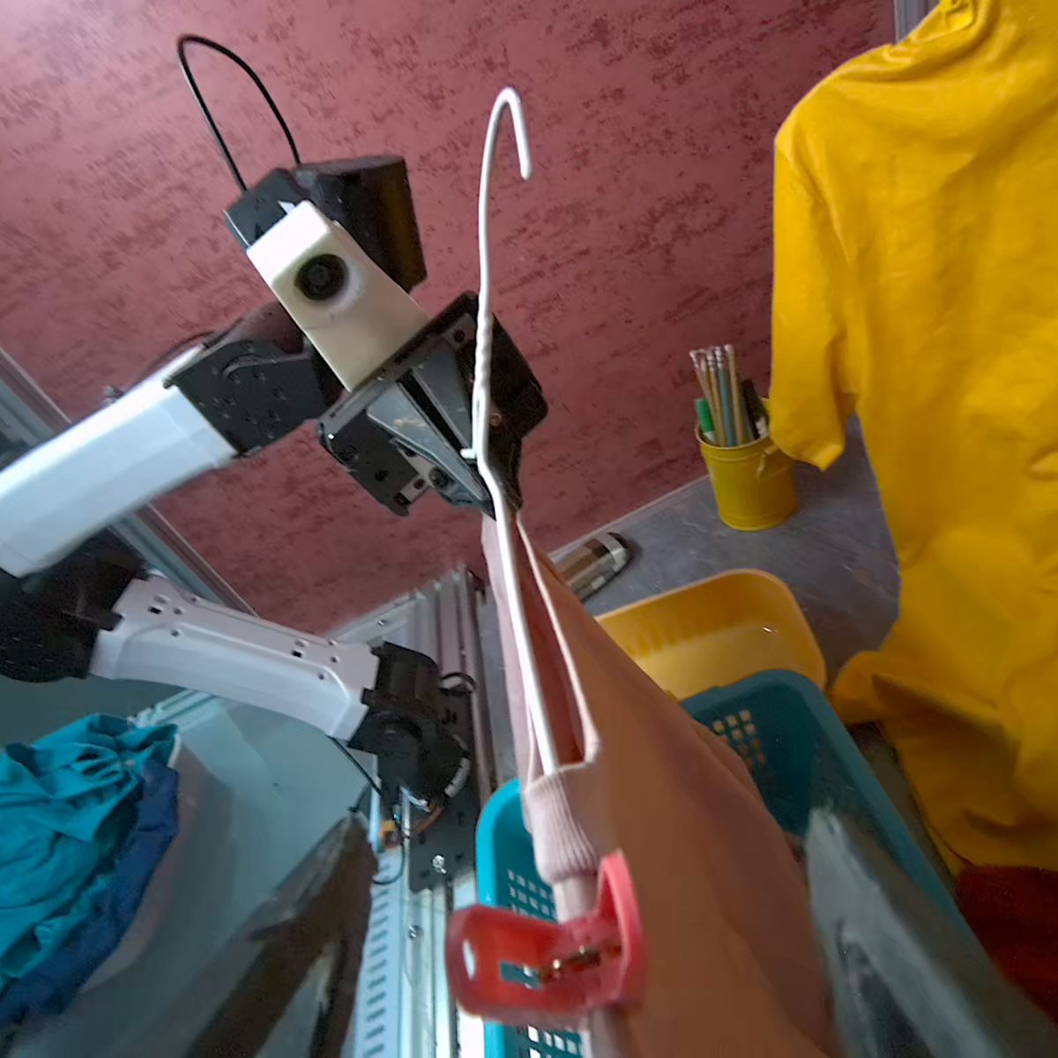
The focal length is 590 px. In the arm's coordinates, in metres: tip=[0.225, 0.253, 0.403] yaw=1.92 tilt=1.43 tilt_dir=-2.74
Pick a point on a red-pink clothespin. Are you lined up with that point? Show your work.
Red-pink clothespin: at (584, 957)
Spot straight below the gripper: (596, 872)
Error right in the picture ~ -0.005 m
Error up in the picture ~ -0.009 m
Picture right, in the arm's axes = (cos(yaw), sin(yaw)) = (cos(1.92), sin(1.92)) = (-0.342, 0.940)
Picture up, in the arm's axes = (-sin(yaw), cos(yaw)) = (-0.940, -0.342)
Move = error right * picture right + error up * picture up = -0.005 * (-0.342, 0.940) + (-0.009) * (-0.940, -0.342) = (0.010, -0.002) m
Target = tip + move = (0.225, 0.253) + (0.010, -0.002) = (0.235, 0.251) m
Distance to move = sqrt(0.010**2 + (-0.002)**2) = 0.010 m
Lined up (within 0.02 m)? 0.010 < 0.02, so yes
